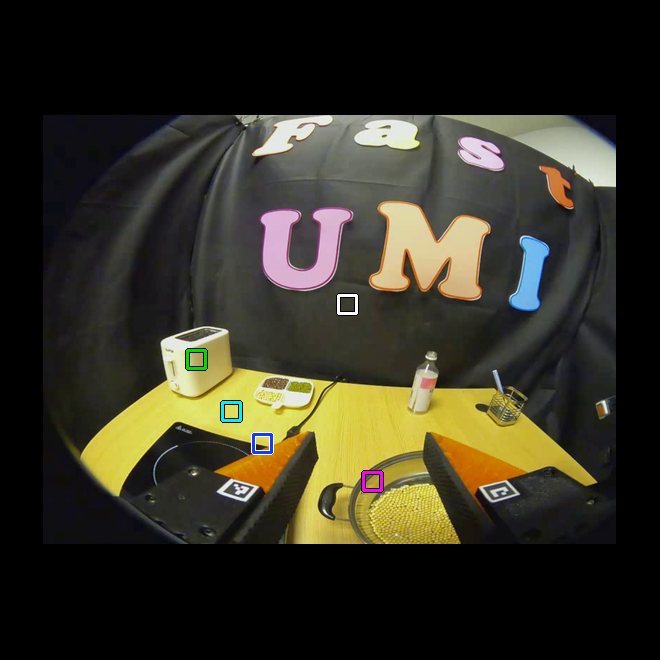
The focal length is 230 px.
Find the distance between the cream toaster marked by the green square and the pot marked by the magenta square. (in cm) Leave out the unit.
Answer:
50.9
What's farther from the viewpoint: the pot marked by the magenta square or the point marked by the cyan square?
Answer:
point marked by the cyan square
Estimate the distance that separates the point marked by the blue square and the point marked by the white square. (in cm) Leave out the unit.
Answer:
48.5
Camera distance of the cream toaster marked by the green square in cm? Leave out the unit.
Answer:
51.6
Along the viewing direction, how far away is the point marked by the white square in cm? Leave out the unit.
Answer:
67.4
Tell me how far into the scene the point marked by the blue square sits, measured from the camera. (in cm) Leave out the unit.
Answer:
39.2
